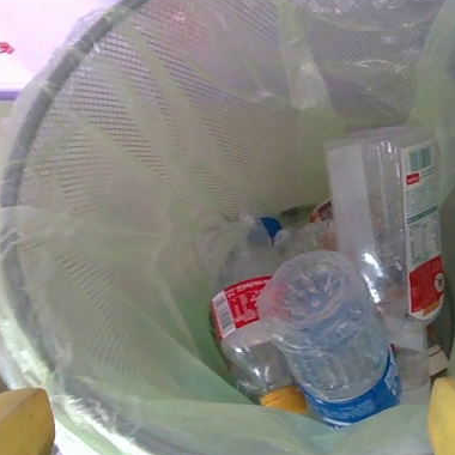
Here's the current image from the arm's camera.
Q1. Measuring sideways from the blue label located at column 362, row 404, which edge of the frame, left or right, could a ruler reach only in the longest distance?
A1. left

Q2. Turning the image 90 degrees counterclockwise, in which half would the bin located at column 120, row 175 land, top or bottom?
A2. bottom

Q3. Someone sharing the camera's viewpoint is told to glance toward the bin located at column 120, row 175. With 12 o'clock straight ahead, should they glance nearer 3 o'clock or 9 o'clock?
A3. 9 o'clock

